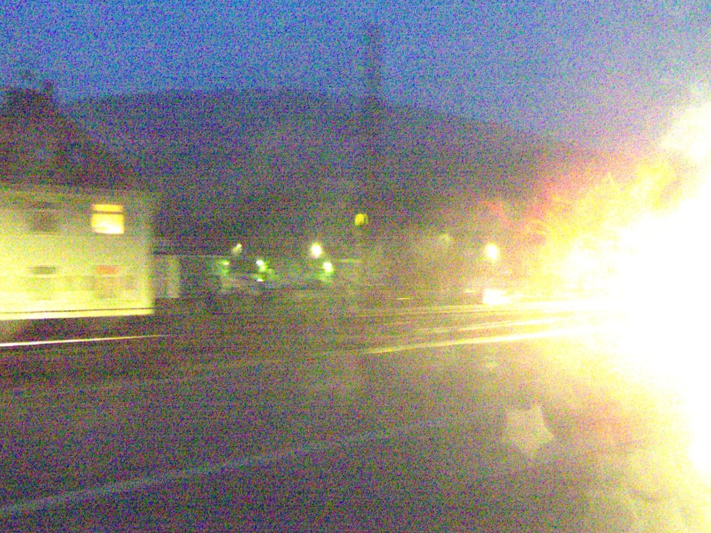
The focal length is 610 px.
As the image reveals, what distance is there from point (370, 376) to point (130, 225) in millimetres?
30568

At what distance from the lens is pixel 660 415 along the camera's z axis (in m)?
6.70

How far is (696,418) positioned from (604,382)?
178 centimetres

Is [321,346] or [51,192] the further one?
[51,192]

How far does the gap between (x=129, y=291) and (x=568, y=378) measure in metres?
31.6

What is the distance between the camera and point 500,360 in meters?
10.1

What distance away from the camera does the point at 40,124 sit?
1366 inches

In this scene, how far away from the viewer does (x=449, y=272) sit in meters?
73.4

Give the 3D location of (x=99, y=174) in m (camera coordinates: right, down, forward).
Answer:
(-14.93, -5.15, 34.11)

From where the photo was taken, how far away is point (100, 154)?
3544 cm

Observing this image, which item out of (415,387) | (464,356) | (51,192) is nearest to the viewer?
(415,387)

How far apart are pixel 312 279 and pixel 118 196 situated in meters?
34.5

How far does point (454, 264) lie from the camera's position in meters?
74.1

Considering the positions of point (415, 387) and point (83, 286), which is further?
point (83, 286)

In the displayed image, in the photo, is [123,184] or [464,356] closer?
[464,356]

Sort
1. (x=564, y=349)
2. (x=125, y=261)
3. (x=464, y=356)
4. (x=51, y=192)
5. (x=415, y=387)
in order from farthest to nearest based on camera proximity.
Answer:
(x=125, y=261)
(x=51, y=192)
(x=564, y=349)
(x=464, y=356)
(x=415, y=387)

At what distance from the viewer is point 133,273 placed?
35.5 metres

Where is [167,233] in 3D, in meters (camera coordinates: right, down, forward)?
(-12.26, -2.07, 38.62)

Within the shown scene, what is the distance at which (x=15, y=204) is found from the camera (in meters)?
31.5

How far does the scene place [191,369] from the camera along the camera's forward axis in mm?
8545

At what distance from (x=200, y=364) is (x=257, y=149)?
59.1ft

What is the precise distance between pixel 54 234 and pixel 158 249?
6837mm

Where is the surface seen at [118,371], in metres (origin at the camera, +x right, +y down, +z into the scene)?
(-3.52, 1.50, 8.70)
